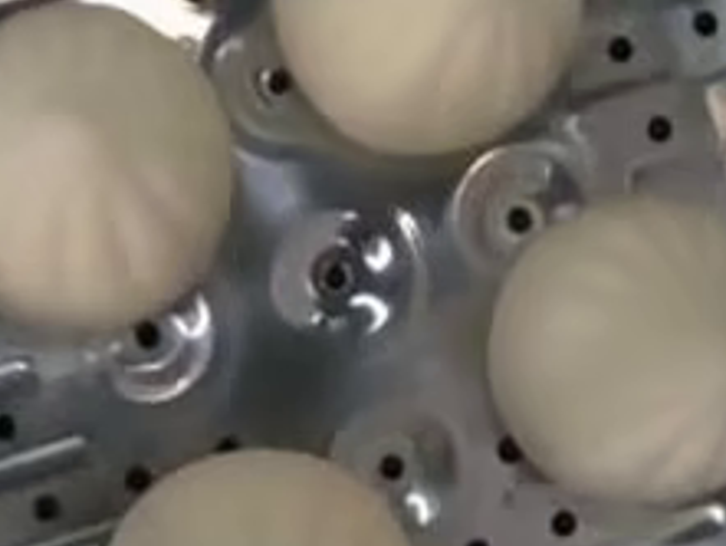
Distance of the spot at pixel (182, 100) from the lens?
Answer:
25.0 centimeters
Does the gap between the lens and the spot at pixel (310, 501) exceed 30 centimeters?
Answer:
no
Find which of the spot at pixel (103, 34) and the spot at pixel (280, 136) lies farther from the camera.
Answer:
the spot at pixel (280, 136)
How far does the spot at pixel (11, 475) lie from the point of view of this shot?
Answer:
26.8 centimeters
Can you tell me whether the spot at pixel (67, 162) or the spot at pixel (340, 238) is closer to the camera?
Answer:
the spot at pixel (67, 162)
How far is it from the spot at pixel (280, 136) over to the spot at pixel (340, 238)?
Answer:
3.1 centimeters
